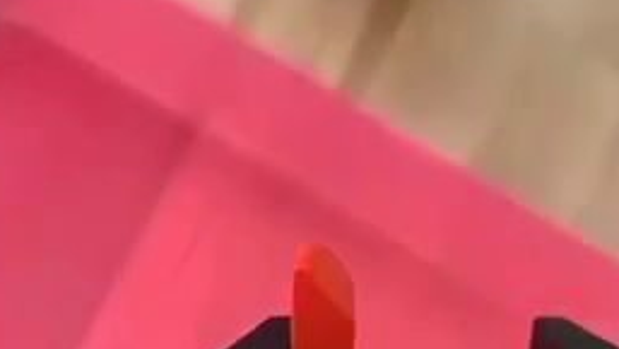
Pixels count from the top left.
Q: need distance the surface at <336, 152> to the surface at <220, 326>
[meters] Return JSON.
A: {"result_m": 0.067}
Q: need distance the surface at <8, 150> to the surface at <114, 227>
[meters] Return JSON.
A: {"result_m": 0.040}
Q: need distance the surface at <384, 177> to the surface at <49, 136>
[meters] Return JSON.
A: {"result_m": 0.106}
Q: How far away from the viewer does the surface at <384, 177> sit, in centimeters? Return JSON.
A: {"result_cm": 24.1}
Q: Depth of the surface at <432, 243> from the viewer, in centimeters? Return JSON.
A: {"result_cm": 26.4}
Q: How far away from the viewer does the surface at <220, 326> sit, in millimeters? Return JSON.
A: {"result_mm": 251}
